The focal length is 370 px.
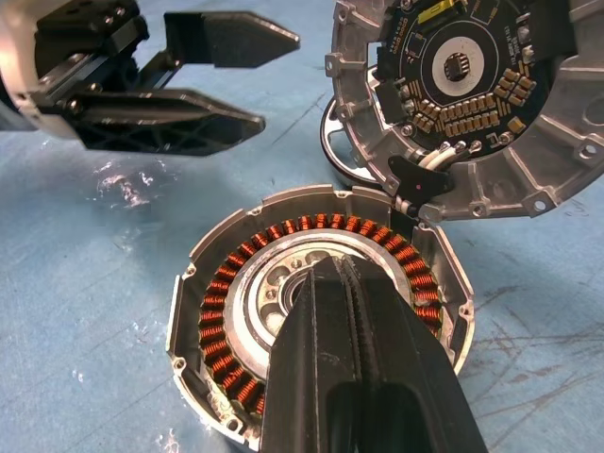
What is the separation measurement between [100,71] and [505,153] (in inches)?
6.34

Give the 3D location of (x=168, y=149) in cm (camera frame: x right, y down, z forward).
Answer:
(-5.1, -3.1, 14.8)

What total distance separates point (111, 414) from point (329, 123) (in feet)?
0.532

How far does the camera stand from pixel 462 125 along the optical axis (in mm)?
111

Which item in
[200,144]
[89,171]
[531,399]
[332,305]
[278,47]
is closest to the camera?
[332,305]

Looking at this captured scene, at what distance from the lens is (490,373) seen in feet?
0.398

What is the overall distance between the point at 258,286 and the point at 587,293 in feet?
0.391

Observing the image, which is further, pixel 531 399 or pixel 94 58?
pixel 94 58

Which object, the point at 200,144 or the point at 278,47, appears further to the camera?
the point at 278,47

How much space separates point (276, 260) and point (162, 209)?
10.3 centimetres

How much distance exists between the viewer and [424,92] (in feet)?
0.386

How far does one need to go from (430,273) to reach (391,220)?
2.6 cm

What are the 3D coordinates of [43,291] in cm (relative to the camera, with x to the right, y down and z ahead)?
(-12.2, 3.1, 17.9)

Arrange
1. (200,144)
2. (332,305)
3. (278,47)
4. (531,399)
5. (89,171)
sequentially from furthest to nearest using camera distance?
(89,171)
(278,47)
(200,144)
(531,399)
(332,305)

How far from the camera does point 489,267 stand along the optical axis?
0.148 m

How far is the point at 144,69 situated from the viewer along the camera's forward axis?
199 millimetres

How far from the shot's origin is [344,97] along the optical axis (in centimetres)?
13.8

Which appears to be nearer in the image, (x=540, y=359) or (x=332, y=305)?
(x=332, y=305)

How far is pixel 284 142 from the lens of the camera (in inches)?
9.13

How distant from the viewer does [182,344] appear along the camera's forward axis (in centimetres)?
11.6

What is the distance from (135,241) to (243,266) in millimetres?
87

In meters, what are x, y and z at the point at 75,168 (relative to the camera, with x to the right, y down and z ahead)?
(-0.151, -0.040, 0.254)

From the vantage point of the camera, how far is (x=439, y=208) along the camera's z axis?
122 mm
